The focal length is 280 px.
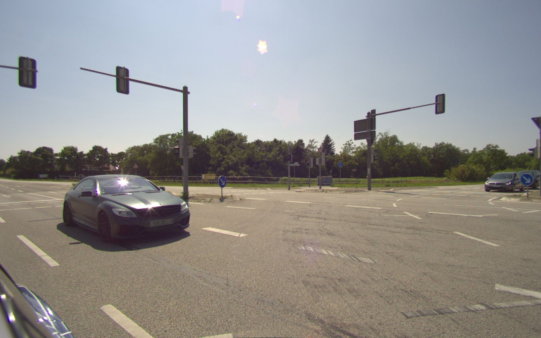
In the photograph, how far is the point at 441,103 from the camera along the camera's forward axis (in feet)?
66.2

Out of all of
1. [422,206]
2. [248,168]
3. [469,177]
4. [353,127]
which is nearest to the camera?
[422,206]

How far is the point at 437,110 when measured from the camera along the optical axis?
20.2m

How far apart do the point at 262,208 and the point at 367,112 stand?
15930 mm

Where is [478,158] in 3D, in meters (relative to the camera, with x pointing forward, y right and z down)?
(58.58, 44.22, -1.87)

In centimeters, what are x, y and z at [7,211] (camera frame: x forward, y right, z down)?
(1185, -1092, 177)

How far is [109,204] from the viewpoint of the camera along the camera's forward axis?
6.69m

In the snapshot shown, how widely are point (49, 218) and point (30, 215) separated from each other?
1453 mm

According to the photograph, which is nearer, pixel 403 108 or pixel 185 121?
pixel 185 121

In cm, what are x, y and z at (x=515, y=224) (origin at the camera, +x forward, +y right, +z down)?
(708, 627, 139)

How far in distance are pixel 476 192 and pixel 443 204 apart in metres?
10.8

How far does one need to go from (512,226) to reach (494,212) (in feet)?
8.60

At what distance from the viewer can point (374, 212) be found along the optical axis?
9583 millimetres

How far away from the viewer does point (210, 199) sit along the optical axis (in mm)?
13757

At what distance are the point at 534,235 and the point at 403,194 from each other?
1217 centimetres

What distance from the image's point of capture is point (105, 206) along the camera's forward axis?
692 centimetres

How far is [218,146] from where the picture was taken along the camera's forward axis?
75.6m

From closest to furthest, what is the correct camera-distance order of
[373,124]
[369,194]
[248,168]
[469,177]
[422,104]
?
[369,194], [422,104], [373,124], [469,177], [248,168]

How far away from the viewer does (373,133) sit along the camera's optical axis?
23098mm

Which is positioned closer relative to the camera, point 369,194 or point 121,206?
point 121,206

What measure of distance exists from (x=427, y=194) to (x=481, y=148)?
5428cm

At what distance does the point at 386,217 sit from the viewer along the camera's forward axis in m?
8.49

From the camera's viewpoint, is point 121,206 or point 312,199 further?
point 312,199
